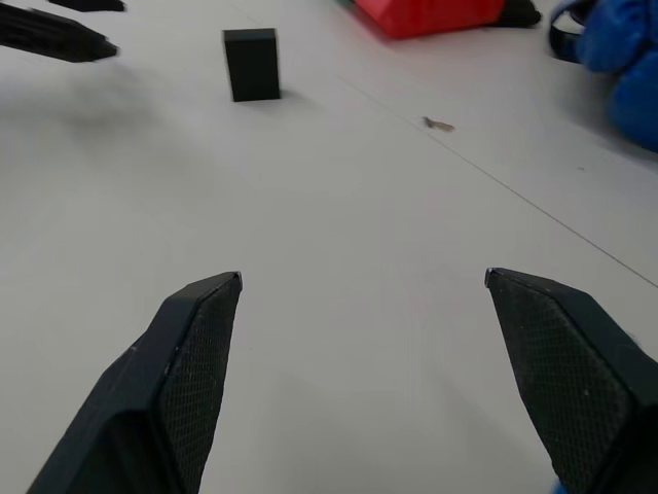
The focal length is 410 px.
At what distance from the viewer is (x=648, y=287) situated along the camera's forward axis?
23.9 cm

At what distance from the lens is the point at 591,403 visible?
2.51 inches

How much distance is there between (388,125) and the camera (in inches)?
14.14

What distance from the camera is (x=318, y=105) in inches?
14.91

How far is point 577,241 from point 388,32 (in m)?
0.328

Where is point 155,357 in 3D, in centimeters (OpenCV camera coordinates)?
(-2.6, 1.7, 6.4)

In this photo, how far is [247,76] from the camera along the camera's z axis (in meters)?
0.353

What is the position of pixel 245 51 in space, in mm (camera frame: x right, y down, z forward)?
(-65, -162, 335)

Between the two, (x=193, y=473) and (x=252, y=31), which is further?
(x=252, y=31)

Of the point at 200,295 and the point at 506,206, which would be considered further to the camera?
the point at 506,206

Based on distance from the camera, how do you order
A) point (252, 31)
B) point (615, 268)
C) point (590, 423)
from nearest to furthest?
point (590, 423)
point (615, 268)
point (252, 31)

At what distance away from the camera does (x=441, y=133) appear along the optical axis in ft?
1.157

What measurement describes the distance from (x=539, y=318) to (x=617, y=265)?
0.731 feet

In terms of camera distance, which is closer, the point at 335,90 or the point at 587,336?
the point at 587,336

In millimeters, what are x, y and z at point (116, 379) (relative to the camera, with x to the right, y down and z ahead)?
(-31, 20, 61)

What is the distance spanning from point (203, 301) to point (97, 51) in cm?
35.3

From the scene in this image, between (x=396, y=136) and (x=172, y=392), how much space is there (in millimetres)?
321

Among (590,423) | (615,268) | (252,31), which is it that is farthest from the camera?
(252,31)

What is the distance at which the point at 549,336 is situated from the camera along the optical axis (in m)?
0.075

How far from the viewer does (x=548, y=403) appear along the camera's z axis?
0.075m

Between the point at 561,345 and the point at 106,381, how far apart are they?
0.076m

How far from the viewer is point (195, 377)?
70mm
